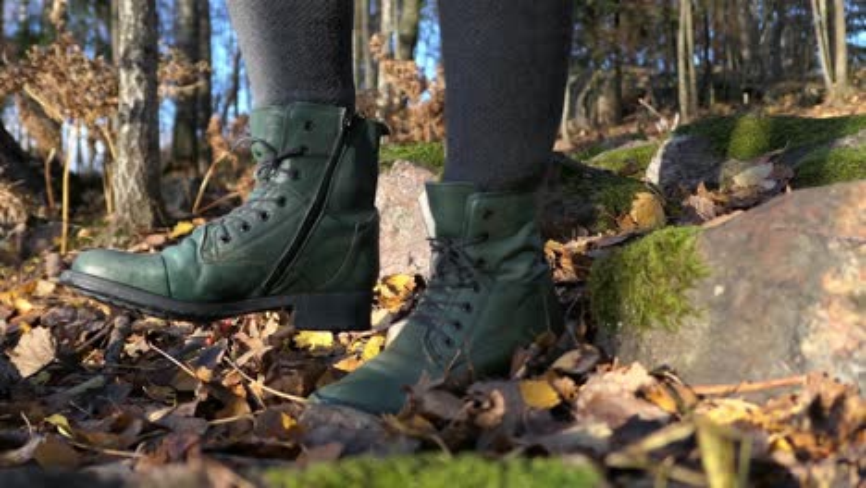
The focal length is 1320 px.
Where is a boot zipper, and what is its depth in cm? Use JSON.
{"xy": [315, 206], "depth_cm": 123.3}
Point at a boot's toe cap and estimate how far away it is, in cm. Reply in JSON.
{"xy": [124, 268], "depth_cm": 120.9}
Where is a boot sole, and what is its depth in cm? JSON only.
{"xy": [226, 309], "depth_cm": 122.4}
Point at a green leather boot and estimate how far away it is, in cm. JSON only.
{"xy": [269, 233], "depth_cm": 122.7}
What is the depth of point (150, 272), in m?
1.209
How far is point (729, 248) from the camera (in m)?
1.090
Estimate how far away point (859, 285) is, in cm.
104.0
